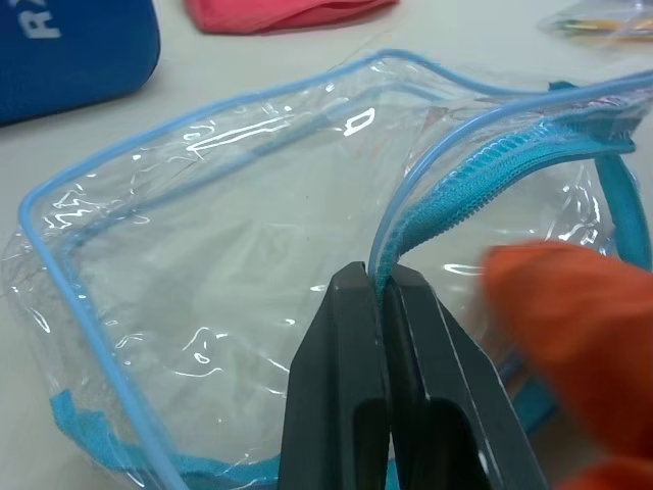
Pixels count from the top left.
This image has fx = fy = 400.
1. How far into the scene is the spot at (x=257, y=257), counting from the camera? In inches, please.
approximately 7.8 inches
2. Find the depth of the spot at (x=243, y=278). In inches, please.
approximately 7.4 inches
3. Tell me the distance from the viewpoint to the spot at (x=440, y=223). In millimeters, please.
approximately 85 millimeters
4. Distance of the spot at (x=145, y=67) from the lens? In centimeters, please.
approximately 30.6 centimeters
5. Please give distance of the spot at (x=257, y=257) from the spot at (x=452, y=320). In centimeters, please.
approximately 13.9 centimeters
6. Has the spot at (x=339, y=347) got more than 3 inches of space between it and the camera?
no
